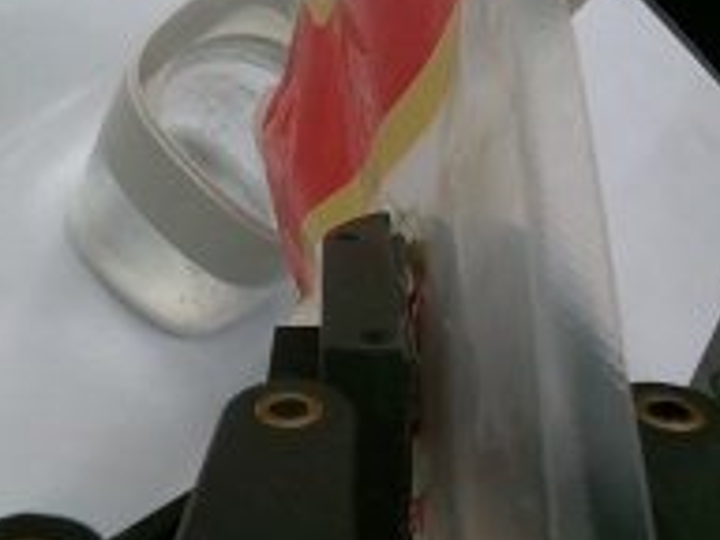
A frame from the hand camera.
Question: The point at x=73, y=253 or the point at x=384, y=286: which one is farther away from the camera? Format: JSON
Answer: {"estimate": "point at x=73, y=253"}

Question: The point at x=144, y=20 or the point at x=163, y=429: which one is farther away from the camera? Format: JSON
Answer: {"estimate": "point at x=144, y=20"}

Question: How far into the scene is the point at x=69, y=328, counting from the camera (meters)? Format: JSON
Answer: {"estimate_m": 0.274}

